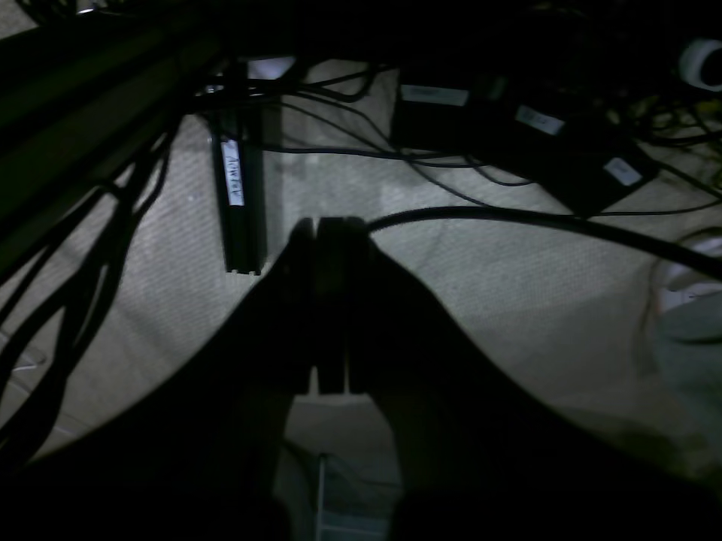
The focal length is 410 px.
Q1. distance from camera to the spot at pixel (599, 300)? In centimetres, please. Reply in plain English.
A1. The distance between the lens and the spot at pixel (599, 300) is 72.3 centimetres.

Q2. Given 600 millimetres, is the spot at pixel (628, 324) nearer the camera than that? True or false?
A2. False.

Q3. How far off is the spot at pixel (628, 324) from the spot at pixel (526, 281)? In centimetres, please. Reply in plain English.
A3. As the crow flies, the spot at pixel (526, 281) to the spot at pixel (628, 324) is 22.8 centimetres.

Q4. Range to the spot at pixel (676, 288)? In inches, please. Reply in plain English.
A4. The distance from the camera to the spot at pixel (676, 288) is 26.2 inches.

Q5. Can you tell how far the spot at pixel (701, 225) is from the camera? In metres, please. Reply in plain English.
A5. From where the picture was taken, the spot at pixel (701, 225) is about 0.616 metres away.

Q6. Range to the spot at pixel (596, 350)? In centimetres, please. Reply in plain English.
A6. In this image, the depth of the spot at pixel (596, 350) is roughly 79.6 centimetres.

